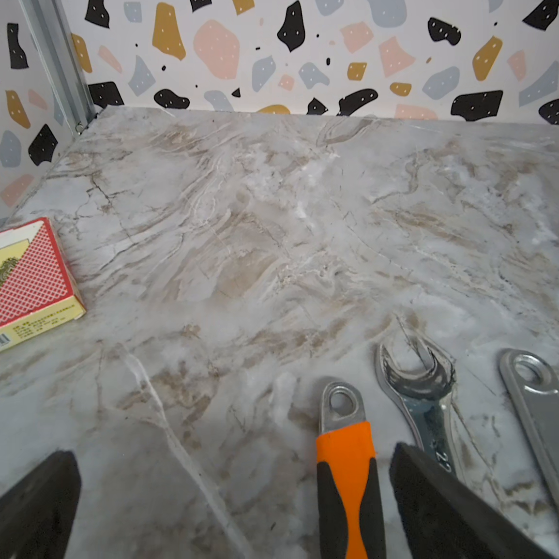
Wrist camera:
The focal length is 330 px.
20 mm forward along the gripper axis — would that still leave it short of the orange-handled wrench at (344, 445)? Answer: yes
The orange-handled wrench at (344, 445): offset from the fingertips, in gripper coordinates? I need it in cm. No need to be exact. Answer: 5 right, 5 down, 5 forward
